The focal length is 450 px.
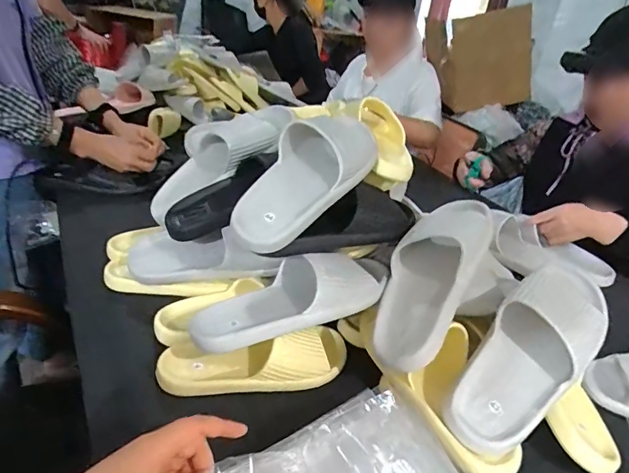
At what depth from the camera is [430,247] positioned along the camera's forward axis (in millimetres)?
618

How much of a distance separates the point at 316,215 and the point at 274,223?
55 mm

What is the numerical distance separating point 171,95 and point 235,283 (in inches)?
47.62

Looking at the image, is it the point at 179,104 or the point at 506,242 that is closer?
the point at 506,242

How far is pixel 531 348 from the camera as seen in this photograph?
0.521 metres

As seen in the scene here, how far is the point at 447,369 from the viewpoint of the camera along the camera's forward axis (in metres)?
0.554

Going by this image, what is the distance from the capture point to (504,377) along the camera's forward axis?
517mm

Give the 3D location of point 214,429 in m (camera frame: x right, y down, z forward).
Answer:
(-0.083, 0.159, 0.374)

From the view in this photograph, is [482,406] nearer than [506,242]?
Yes

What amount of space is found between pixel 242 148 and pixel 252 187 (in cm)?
14.6

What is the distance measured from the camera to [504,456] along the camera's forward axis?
18.64 inches

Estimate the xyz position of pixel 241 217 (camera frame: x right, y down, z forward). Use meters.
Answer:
(-0.091, -0.023, 0.561)

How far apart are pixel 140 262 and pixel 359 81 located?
128.7 centimetres

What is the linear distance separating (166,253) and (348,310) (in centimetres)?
30.7

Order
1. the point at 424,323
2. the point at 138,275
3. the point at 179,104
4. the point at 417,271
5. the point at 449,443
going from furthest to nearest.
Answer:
the point at 179,104, the point at 138,275, the point at 417,271, the point at 424,323, the point at 449,443

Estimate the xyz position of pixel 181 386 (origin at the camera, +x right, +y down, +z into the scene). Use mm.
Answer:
(-158, 178, 538)

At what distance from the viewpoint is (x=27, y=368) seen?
1.390 m

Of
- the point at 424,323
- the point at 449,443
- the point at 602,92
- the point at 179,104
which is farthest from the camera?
the point at 179,104

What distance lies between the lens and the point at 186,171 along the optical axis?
76.7 centimetres

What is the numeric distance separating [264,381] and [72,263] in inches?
15.17

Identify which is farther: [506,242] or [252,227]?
[506,242]

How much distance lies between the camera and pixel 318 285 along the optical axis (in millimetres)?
554

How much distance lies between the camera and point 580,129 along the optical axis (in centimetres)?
112.9
